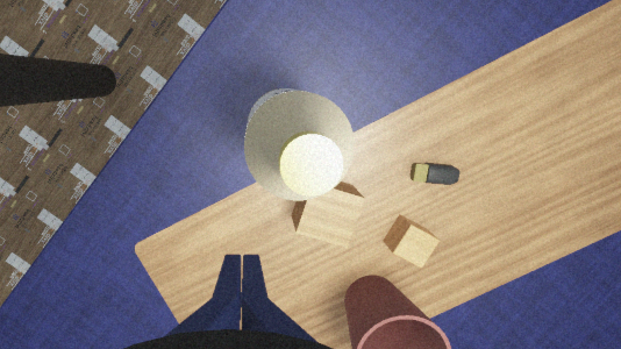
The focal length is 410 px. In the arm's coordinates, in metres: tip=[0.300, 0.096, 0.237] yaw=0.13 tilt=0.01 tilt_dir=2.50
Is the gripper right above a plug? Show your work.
Plug: pixel (434, 173)
Spot straight below the gripper: (249, 157)
Error right in the picture ≈ 0.163 m
Error up in the picture ≈ -0.011 m
Picture right, in the arm's axes = (cos(yaw), sin(yaw)) = (cos(0.13), sin(0.13)) = (0.992, 0.130)
Picture up, in the arm's axes = (-sin(yaw), cos(yaw)) = (-0.130, 0.992)
Move = error right × picture right + error up × picture up = 0.163 × (0.992, 0.130) + (-0.011) × (-0.130, 0.992) = (0.163, 0.010) m
New position = tip + move = (0.300, 0.096) + (0.163, 0.010) = (0.463, 0.106) m
Length of the move = √(0.163² + 0.010²) = 0.163 m
Lined up (within 0.02 m)? 0.163 ≥ 0.02, so no
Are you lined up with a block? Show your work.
Block: pixel (329, 214)
Spot straight below the gripper: (249, 157)
Error right in the picture ≈ 0.067 m
Error up in the picture ≈ -0.039 m
Picture right, in the arm's axes = (cos(yaw), sin(yaw)) = (cos(0.13), sin(0.13)) = (0.992, 0.130)
Picture up, in the arm's axes = (-sin(yaw), cos(yaw)) = (-0.130, 0.992)
Move = error right × picture right + error up × picture up = 0.067 × (0.992, 0.130) + (-0.039) × (-0.130, 0.992) = (0.072, -0.030) m
New position = tip + move = (0.300, 0.096) + (0.072, -0.030) = (0.372, 0.066) m
Length of the move = √(0.072² + (-0.030)²) = 0.078 m
Lined up (within 0.02 m)? 0.078 ≥ 0.02, so no
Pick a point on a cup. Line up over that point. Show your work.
Cup: pixel (395, 341)
Spot straight below the gripper: (249, 157)
Error right in the picture ≈ 0.134 m
Error up in the picture ≈ -0.163 m
Picture right, in the arm's axes = (cos(yaw), sin(yaw)) = (cos(0.13), sin(0.13)) = (0.992, 0.130)
Picture up, in the arm's axes = (-sin(yaw), cos(yaw)) = (-0.130, 0.992)
Move = error right × picture right + error up × picture up = 0.134 × (0.992, 0.130) + (-0.163) × (-0.130, 0.992) = (0.154, -0.144) m
New position = tip + move = (0.300, 0.096) + (0.154, -0.144) = (0.454, -0.048) m
Length of the move = √(0.154² + (-0.144)²) = 0.211 m
Already lined up (within 0.02 m)? 0.211 ≥ 0.02, so no
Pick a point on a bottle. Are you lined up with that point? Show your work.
Bottle: pixel (304, 151)
Spot straight below the gripper: (249, 157)
Error right in the picture ≈ 0.027 m
Error up in the picture ≈ 0.036 m
Picture right, in the arm's axes = (cos(yaw), sin(yaw)) = (cos(0.13), sin(0.13)) = (0.992, 0.130)
Picture up, in the arm's axes = (-sin(yaw), cos(yaw)) = (-0.130, 0.992)
Move = error right × picture right + error up × picture up = 0.027 × (0.992, 0.130) + 0.036 × (-0.130, 0.992) = (0.022, 0.039) m
New position = tip + move = (0.300, 0.096) + (0.022, 0.039) = (0.322, 0.135) m
Length of the move = √(0.022² + 0.039²) = 0.045 m
Lined up (within 0.02 m)? 0.045 ≥ 0.02, so no
